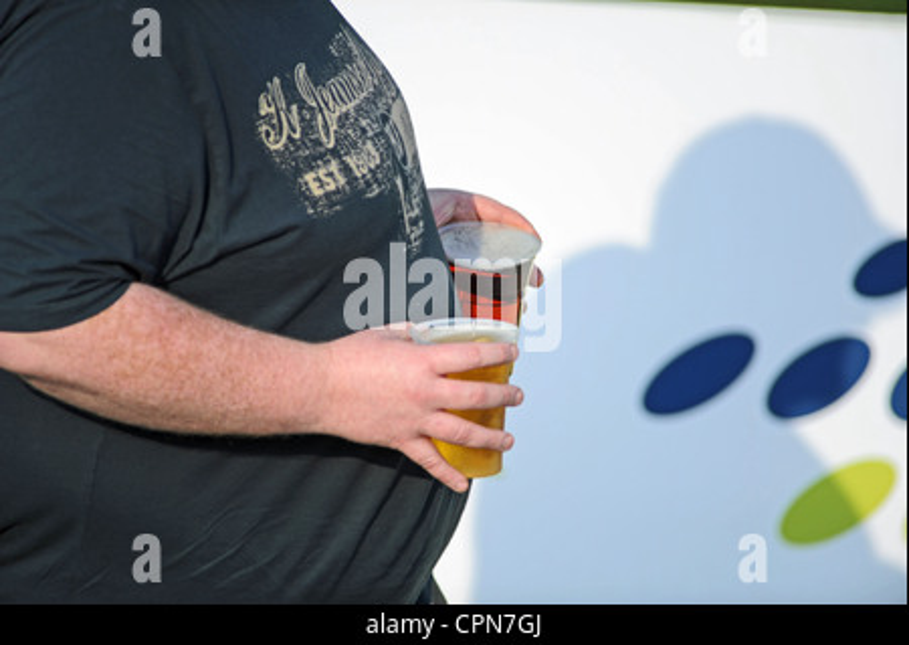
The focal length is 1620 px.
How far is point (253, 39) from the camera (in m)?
1.358
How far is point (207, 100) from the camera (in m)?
1.301
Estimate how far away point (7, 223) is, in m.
1.214
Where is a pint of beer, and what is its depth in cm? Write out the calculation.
Position in the image: (485, 375)
Edges: (465, 318), (479, 476)
Span in pixels = √((479 - 465)² + (476 - 318)²) = 159 px
True span ≈ 14.0 cm
Depth = focal length · true span / span in pixels = 1620 · 14.0 / 159 = 142.6 cm
